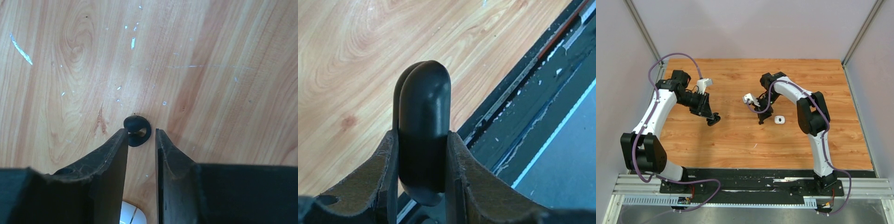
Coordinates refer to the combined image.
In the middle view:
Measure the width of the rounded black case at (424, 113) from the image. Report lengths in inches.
About 0.9in.
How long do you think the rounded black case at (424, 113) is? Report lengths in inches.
around 2.4in
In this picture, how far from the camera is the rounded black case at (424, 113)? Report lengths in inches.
Approximately 5.2in.
